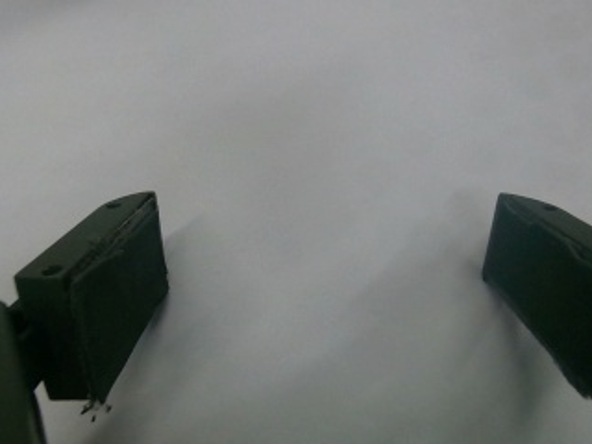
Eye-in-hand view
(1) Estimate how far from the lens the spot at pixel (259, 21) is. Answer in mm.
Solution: I'd say 140 millimetres.
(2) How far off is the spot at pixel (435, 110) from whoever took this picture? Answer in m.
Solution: I'd estimate 0.124 metres.
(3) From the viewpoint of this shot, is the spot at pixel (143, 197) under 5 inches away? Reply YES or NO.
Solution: YES.
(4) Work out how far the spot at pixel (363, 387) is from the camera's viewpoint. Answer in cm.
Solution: Roughly 9.1 centimetres from the viewpoint.
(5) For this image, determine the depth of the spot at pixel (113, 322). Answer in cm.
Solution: About 7.0 centimetres from the camera.
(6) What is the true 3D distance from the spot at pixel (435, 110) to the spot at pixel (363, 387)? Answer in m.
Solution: That's roughly 0.085 metres.
